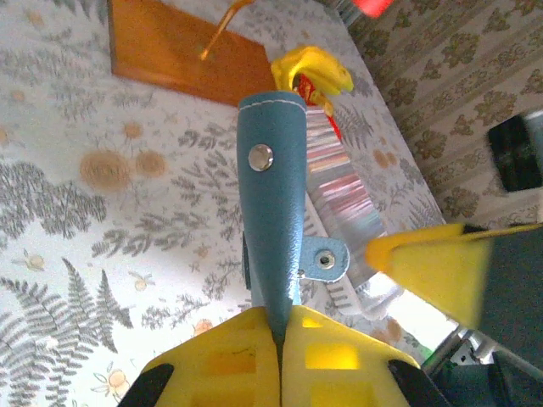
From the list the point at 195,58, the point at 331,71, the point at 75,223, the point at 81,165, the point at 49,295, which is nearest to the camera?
the point at 49,295

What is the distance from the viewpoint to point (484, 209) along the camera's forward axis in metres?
0.66

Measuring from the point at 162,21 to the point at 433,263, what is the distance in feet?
1.28

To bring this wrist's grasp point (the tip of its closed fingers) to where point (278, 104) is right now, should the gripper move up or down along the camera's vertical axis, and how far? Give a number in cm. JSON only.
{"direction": "up", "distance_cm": 5.9}

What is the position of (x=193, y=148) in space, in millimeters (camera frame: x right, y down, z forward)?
(-86, -59, 353)

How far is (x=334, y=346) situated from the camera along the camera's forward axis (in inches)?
2.80

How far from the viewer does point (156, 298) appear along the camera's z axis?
26.8cm

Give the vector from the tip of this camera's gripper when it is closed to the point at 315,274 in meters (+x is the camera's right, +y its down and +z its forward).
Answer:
(0.013, -0.010, 0.023)

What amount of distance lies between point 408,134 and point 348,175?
0.43 metres

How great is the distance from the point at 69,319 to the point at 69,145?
0.464 feet

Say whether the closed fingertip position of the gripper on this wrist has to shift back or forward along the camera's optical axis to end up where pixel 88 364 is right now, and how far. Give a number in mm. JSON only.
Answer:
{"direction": "forward", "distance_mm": 130}

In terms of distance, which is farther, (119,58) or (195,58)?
(195,58)

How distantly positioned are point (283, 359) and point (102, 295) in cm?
22.6

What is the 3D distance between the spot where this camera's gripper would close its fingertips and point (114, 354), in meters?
0.20

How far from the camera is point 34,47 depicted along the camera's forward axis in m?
0.29

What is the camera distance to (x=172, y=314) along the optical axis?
0.887 ft

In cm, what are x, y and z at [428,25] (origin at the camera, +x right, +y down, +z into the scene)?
(33.1, -38.4, 70.1)

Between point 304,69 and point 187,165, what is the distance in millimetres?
260

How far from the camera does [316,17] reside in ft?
2.26

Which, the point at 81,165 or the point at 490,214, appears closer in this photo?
the point at 81,165

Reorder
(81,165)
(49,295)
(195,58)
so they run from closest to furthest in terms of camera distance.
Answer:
1. (49,295)
2. (81,165)
3. (195,58)

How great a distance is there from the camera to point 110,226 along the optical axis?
0.883ft

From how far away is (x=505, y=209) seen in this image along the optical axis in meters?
0.64

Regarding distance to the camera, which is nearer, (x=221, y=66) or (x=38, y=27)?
(x=38, y=27)

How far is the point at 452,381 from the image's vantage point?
41.8cm

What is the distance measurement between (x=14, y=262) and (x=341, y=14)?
835 mm

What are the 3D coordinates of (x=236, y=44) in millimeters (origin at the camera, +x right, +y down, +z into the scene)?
(-52, -217, 448)
